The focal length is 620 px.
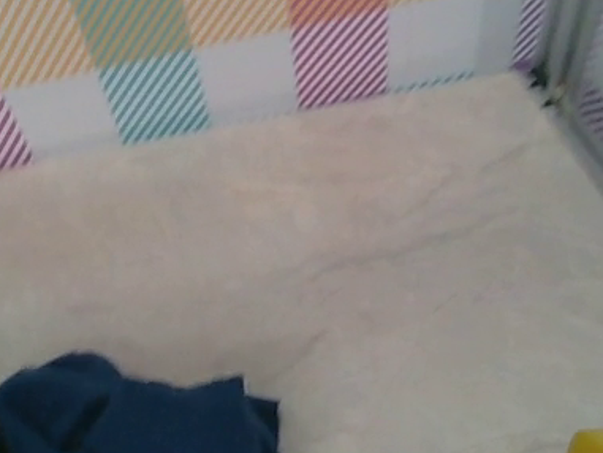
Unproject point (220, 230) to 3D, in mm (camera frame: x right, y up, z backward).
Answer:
(-66, -3, -501)

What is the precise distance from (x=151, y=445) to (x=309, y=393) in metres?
0.126

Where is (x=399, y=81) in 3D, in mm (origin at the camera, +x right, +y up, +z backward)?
(94, 140, -615)

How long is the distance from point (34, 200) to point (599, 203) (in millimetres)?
469

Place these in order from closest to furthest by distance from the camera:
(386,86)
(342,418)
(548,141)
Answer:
(342,418) < (548,141) < (386,86)

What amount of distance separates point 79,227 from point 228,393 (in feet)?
0.846

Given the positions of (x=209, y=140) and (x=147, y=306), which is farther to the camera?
(x=209, y=140)

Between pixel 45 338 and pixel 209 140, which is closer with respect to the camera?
pixel 45 338

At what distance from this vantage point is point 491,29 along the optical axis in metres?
0.597

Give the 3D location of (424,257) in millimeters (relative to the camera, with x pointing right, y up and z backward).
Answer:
(90, -23, -471)

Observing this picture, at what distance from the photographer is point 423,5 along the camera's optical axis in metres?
0.562

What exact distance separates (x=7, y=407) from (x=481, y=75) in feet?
1.705

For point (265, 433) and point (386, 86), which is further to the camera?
point (386, 86)

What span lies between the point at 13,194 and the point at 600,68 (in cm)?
54.8

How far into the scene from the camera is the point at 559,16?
0.583 meters

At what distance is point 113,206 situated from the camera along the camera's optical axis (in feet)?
1.733

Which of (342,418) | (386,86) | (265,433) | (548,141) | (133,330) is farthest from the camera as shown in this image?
(386,86)

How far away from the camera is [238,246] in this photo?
19.29 inches

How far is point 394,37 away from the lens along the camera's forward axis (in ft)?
1.896

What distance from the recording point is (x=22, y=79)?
1.709ft

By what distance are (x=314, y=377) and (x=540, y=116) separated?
31.8cm

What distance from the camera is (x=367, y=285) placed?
45.7 centimetres

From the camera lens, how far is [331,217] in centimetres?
50.3
